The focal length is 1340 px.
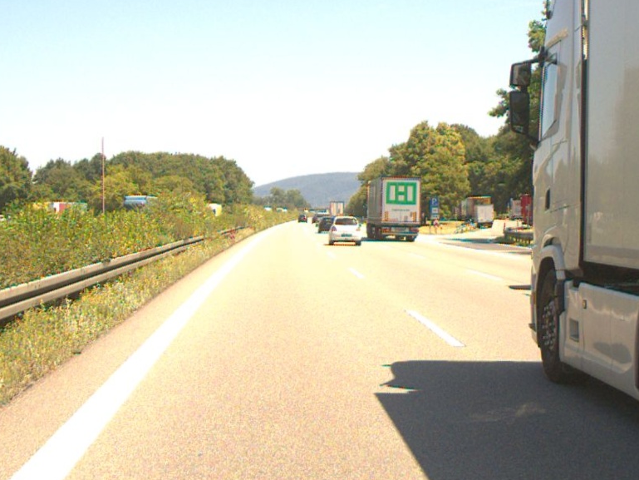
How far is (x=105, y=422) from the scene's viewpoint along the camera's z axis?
33.8 feet

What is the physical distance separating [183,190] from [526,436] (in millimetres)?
45994

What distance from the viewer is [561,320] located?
1277 centimetres

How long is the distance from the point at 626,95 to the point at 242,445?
3.75m

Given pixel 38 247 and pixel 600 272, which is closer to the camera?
pixel 600 272

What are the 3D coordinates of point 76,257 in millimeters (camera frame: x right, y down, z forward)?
(-3510, 238, 19398)

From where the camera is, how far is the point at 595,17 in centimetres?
1158

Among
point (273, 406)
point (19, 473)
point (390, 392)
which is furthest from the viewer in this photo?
point (390, 392)

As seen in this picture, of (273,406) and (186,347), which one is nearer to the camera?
(273,406)

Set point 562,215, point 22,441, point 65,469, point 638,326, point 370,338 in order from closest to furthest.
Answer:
point 65,469, point 22,441, point 638,326, point 562,215, point 370,338

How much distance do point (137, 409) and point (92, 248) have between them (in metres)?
11.8

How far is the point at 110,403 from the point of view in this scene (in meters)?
10.9

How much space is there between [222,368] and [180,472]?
17.9 ft

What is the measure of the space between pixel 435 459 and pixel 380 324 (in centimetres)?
1066

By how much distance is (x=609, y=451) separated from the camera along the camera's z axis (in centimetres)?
895

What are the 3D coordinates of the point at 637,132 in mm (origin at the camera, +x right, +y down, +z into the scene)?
(2318, -744, 9774)

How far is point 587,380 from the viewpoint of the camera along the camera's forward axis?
11499 mm

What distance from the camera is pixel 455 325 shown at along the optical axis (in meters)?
19.1

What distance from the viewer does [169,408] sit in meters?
10.7

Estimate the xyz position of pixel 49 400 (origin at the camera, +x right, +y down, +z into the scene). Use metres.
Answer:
(-2.20, 1.25, 10.97)

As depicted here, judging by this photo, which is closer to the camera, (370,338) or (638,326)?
(638,326)

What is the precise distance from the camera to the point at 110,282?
22788mm

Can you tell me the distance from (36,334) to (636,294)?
7.37 meters
